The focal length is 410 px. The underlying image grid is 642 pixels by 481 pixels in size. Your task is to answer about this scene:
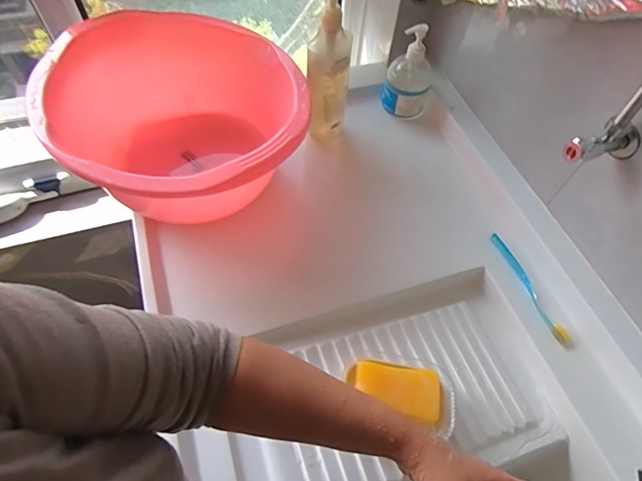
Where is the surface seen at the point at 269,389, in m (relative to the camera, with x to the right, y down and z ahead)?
(-0.043, 0.126, 0.344)

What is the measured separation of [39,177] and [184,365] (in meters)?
0.912

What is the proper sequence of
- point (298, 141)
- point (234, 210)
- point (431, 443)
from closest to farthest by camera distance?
1. point (431, 443)
2. point (298, 141)
3. point (234, 210)

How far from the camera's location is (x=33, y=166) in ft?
3.192

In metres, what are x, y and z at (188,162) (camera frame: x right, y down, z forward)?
(-0.237, -0.141, 0.741)

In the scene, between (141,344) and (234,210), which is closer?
(141,344)

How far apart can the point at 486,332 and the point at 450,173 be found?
0.338 m

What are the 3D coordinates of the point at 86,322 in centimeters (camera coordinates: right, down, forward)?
(-14.5, 5.1, 25.5)

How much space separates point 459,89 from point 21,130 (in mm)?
1190

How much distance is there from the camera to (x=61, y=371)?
0.724 ft

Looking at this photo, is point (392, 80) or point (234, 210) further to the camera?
point (392, 80)

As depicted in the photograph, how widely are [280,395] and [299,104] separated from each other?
15.81 inches

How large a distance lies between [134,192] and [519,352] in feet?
1.861

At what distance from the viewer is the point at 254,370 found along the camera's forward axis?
34.7 centimetres

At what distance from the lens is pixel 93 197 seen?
1.041m

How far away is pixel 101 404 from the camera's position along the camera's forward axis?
0.805ft

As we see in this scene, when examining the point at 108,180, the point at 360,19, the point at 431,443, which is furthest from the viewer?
the point at 360,19

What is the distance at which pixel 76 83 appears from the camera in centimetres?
64.7

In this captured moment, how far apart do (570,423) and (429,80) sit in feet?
2.012

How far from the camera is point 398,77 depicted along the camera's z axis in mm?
775

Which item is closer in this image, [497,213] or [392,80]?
[497,213]

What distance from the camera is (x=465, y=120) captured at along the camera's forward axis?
78.1 cm

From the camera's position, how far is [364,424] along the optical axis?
0.355 metres
